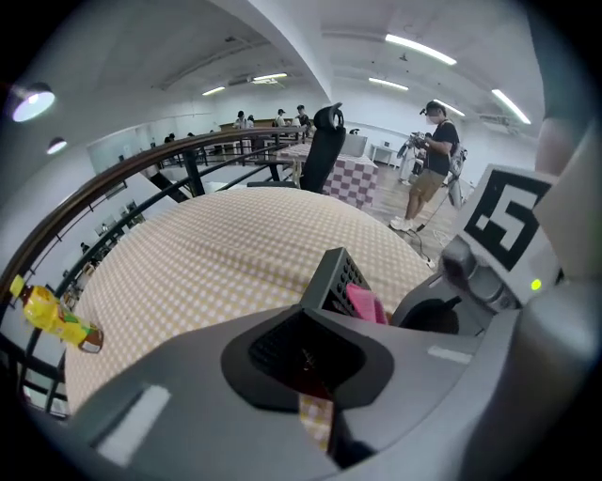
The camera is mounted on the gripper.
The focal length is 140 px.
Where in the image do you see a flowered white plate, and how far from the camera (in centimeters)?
not in frame
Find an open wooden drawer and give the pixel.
not visible
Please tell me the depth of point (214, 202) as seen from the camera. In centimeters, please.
around 51.4 centimeters
